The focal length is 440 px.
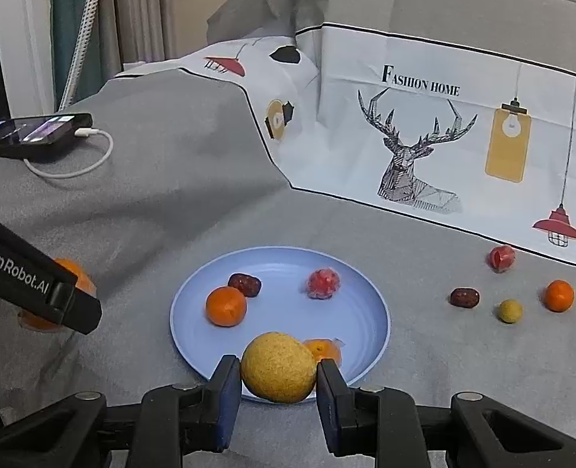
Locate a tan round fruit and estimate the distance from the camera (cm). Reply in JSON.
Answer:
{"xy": [278, 367], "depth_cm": 13.1}

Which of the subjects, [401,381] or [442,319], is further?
[442,319]

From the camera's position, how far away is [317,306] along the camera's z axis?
43.4 centimetres

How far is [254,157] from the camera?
0.59 meters

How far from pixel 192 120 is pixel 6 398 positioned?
35.2 centimetres

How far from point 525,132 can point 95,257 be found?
24.01 inches

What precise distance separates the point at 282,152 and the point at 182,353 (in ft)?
1.26

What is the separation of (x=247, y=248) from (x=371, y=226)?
0.18m

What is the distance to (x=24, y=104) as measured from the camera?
1.00 meters

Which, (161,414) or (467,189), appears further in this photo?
(467,189)

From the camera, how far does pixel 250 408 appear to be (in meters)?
0.33

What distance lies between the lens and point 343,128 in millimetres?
710

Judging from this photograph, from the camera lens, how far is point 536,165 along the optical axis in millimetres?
590

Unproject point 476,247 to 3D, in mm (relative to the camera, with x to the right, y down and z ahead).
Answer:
(244, 14, 538)

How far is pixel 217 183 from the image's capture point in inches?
19.94

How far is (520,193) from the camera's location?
0.59 meters

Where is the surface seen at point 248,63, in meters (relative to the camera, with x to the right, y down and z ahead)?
(-0.060, -0.264, 0.649)

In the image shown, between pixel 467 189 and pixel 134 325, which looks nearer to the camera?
pixel 134 325
